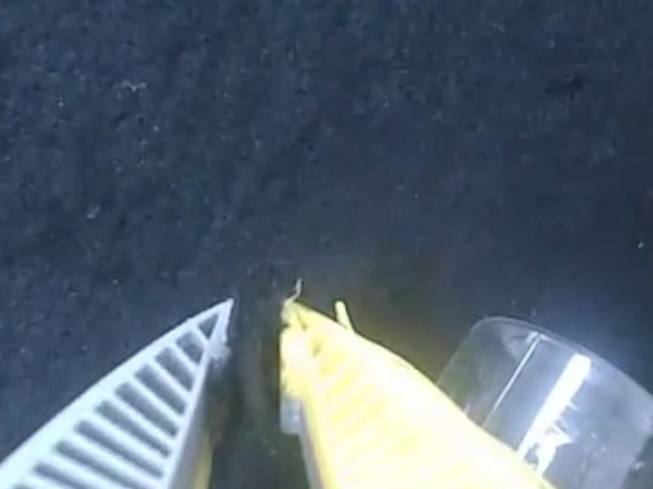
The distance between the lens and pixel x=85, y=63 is 0.171 meters.
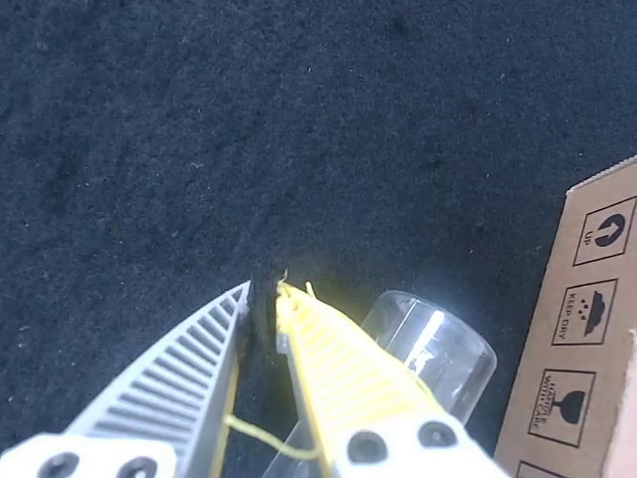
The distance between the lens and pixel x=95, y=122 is 0.170 meters.
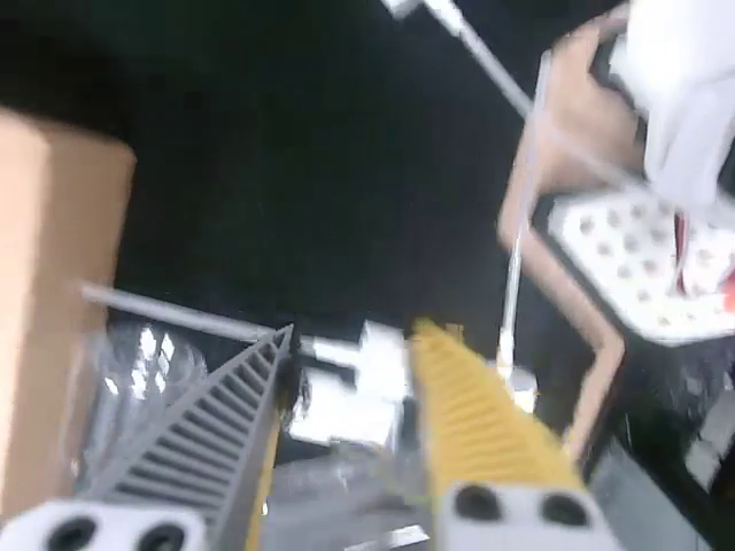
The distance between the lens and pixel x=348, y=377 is 0.208 meters.
